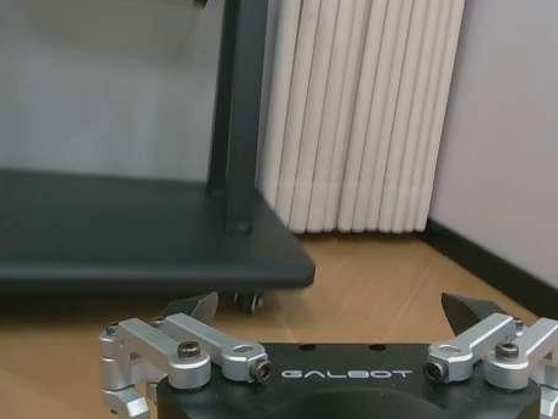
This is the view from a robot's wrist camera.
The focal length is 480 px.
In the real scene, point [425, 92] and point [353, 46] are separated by 0.167 m, point to point.
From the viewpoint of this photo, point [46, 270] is 0.485 m away.
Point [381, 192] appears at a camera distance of 0.900 m.
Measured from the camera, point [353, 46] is 0.821 m away.
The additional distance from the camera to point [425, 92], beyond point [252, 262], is 0.316 m.
